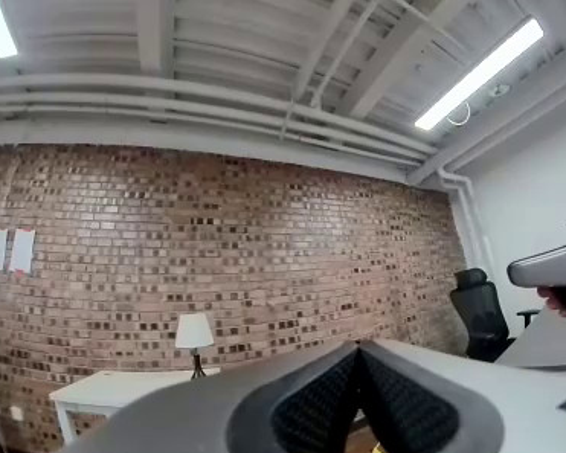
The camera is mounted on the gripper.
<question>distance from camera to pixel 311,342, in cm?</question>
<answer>157.7 cm</answer>
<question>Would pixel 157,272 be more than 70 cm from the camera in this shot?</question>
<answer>yes</answer>
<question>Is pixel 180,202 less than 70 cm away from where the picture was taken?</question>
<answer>no</answer>
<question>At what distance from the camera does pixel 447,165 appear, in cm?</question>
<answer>201.0 cm</answer>
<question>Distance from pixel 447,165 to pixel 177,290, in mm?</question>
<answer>2720 mm</answer>
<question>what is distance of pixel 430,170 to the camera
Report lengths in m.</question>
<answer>2.063 m</answer>
